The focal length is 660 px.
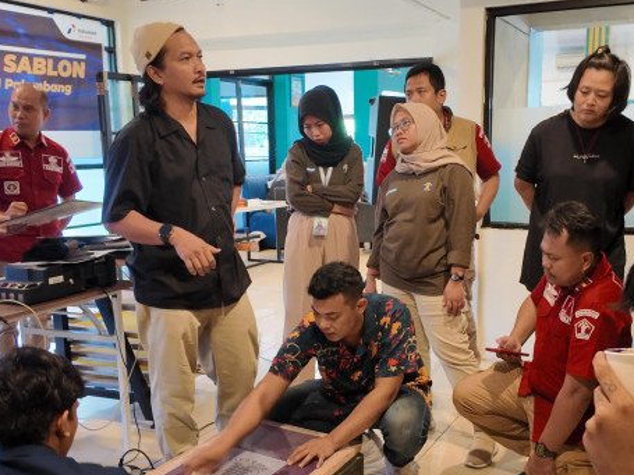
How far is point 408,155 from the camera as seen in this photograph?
2881mm

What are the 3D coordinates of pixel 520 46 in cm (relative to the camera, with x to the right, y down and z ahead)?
(128, -120, 414)

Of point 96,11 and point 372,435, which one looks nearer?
point 372,435

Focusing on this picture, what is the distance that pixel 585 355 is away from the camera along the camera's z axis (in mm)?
1967

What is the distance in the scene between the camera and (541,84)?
13.5 ft

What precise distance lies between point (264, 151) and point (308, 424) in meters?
8.09

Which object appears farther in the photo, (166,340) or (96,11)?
(96,11)

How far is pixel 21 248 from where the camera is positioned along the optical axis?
3.38m

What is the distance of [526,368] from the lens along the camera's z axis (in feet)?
7.74

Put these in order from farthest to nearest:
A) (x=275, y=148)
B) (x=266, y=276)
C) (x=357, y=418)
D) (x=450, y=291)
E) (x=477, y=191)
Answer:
(x=275, y=148), (x=266, y=276), (x=477, y=191), (x=450, y=291), (x=357, y=418)

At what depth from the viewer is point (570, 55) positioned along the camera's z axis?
4.06m

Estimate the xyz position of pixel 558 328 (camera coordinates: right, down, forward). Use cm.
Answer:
(81, 30, 213)

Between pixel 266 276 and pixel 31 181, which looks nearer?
pixel 31 181

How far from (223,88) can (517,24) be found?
5.86m

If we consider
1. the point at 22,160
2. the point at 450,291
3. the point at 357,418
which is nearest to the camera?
the point at 357,418

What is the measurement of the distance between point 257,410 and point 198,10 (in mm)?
6008

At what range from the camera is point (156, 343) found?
93.4 inches

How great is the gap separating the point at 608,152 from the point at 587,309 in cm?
96

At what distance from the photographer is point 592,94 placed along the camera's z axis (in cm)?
262

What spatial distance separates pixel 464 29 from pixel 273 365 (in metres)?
2.71

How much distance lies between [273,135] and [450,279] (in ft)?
25.6

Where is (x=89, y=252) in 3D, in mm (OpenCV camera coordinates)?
(-925, 67, 2802)

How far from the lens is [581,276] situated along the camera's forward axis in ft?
6.85
